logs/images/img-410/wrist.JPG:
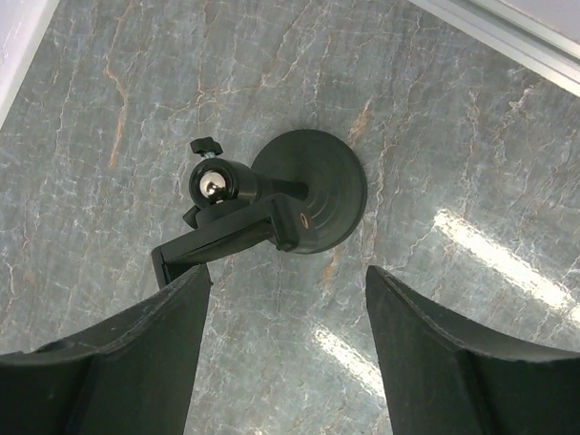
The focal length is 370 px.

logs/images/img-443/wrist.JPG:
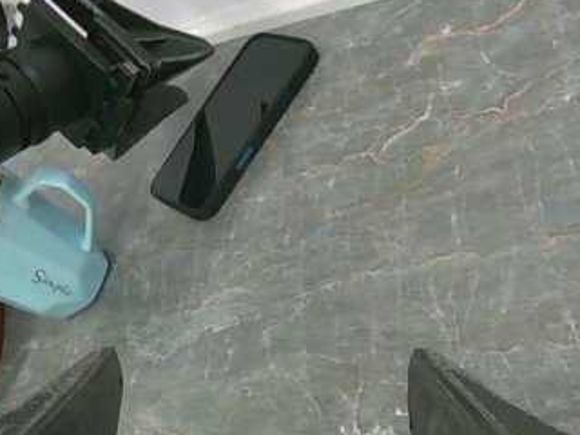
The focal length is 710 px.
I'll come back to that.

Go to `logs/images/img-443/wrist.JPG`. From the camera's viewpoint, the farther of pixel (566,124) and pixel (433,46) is pixel (433,46).
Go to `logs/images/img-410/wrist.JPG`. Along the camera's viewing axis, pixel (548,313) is 293 mm out.
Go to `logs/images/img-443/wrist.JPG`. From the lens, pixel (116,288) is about 514 mm away.
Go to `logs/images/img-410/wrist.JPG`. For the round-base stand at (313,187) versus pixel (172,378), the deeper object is the round-base stand at (313,187).
